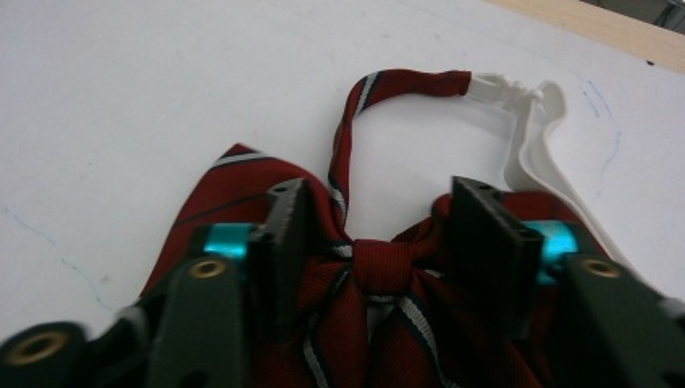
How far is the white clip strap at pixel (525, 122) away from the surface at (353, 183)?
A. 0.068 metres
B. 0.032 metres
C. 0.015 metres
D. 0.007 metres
A.
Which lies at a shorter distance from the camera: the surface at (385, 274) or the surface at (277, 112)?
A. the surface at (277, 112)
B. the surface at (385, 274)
B.
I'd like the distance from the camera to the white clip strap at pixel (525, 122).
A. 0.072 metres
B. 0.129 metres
B.
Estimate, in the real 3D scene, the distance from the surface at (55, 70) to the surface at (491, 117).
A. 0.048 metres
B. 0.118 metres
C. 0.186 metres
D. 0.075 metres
C.
